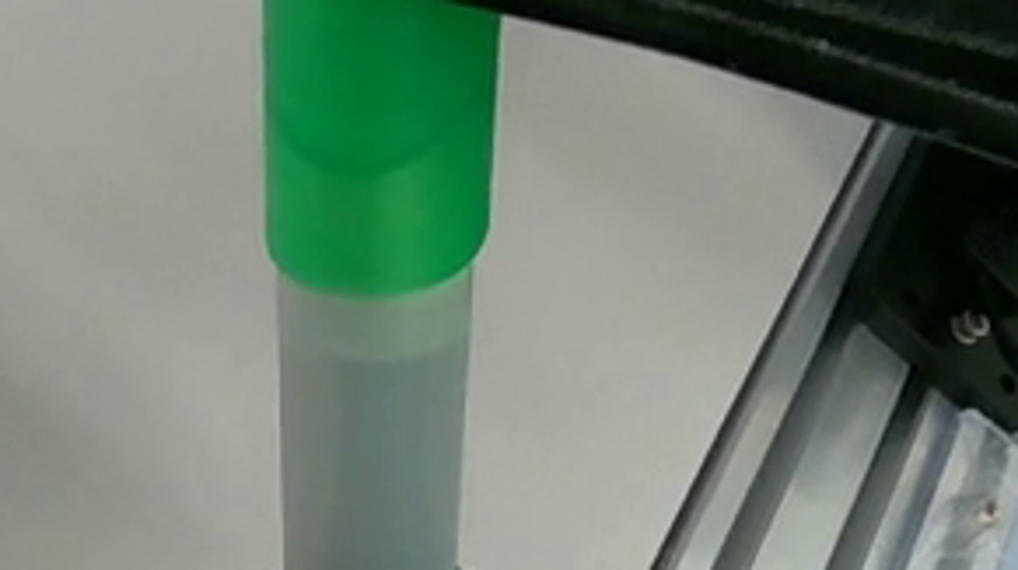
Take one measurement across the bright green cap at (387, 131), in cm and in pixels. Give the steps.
Physical span ≈ 1.5 cm
Endpoints: (267, 131), (491, 131)
Span in the image = 491 - 267 = 224 px
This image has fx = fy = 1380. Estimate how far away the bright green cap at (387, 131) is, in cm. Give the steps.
Depth = focal length * physical span / span in the image = 1380 * 1.5 / 224 = 9.2 cm
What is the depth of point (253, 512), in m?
0.300
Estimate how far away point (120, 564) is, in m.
0.285
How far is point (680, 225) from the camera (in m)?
0.378
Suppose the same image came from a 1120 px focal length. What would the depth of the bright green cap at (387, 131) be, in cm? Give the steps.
Depth = focal length * physical span / span in the image = 1120 * 1.5 / 224 = 7.5 cm
